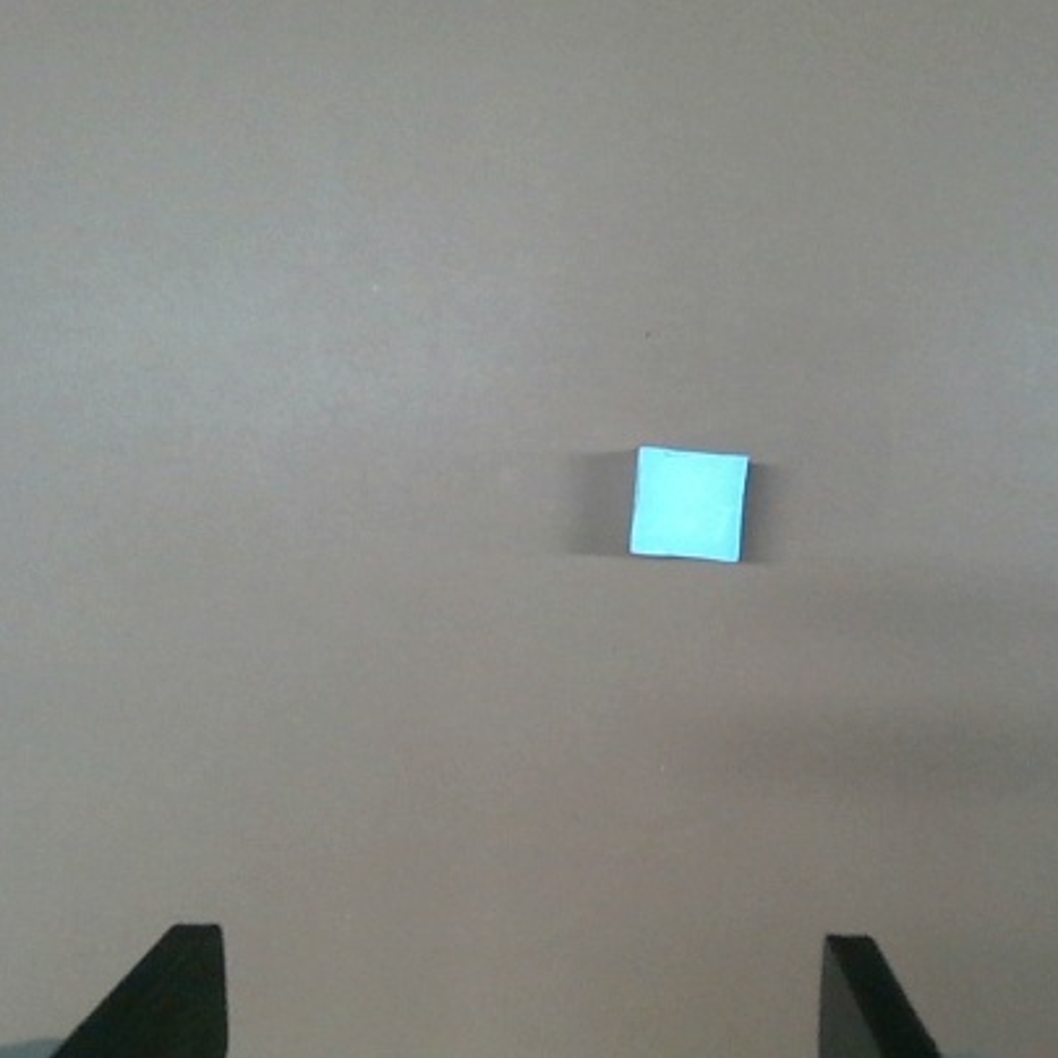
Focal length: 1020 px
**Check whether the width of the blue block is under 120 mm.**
yes

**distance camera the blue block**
approximately 572 mm

